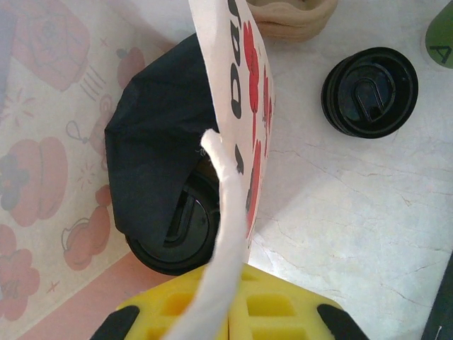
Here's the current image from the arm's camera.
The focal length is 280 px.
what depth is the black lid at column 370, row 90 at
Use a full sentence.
In this image, the depth of the black lid at column 370, row 90 is roughly 29.7 centimetres.
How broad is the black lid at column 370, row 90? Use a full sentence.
The real width of the black lid at column 370, row 90 is roughly 9.3 centimetres.
